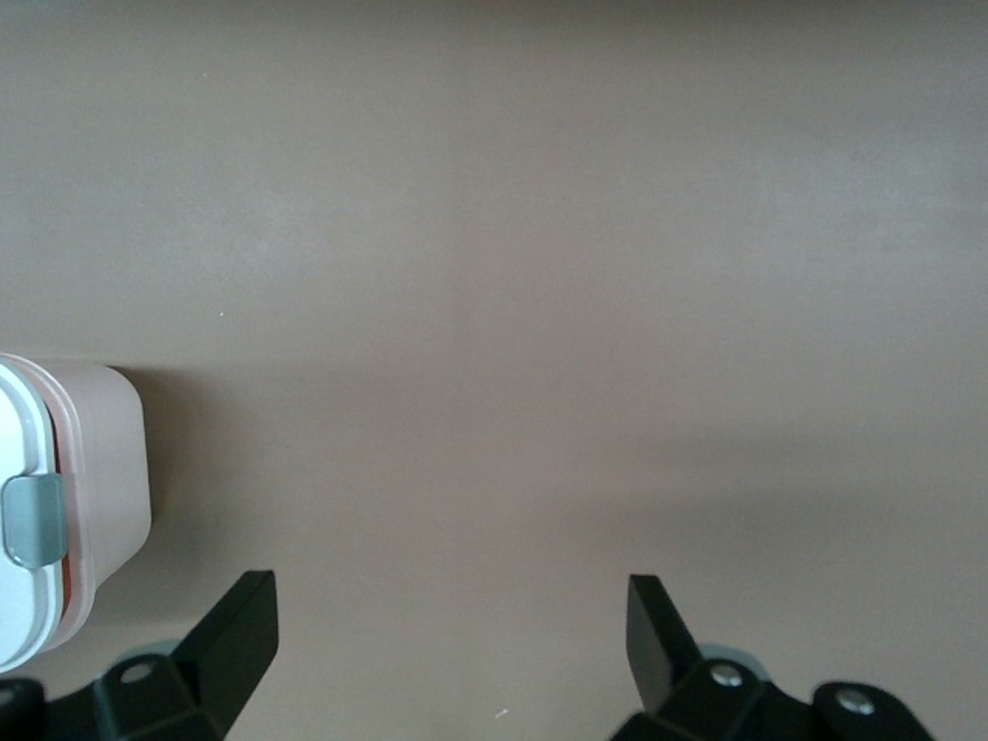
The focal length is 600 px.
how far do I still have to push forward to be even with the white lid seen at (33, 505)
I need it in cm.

Approx. 25.2 cm

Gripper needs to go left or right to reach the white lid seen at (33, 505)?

Left

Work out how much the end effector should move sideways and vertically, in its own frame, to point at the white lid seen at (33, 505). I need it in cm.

Left 31.5 cm, down 6.3 cm

